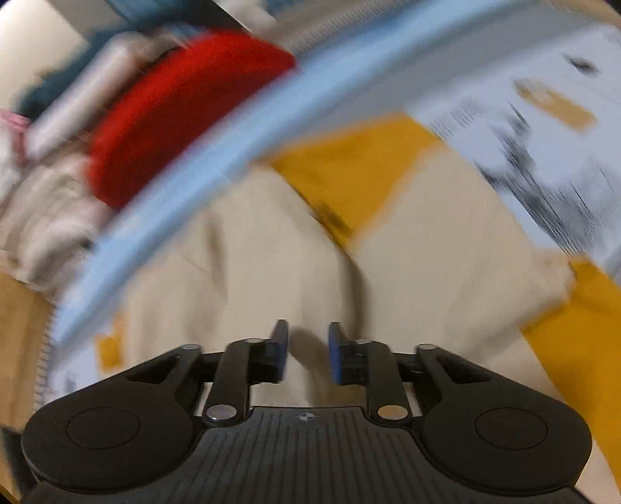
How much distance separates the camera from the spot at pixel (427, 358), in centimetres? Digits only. 8.1
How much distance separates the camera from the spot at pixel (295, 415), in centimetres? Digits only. 5.6
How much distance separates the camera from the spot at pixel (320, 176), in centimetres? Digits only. 34.0
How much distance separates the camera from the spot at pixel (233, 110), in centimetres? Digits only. 57.5
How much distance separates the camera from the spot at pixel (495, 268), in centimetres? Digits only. 16.8
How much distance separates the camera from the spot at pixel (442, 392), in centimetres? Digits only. 6.0
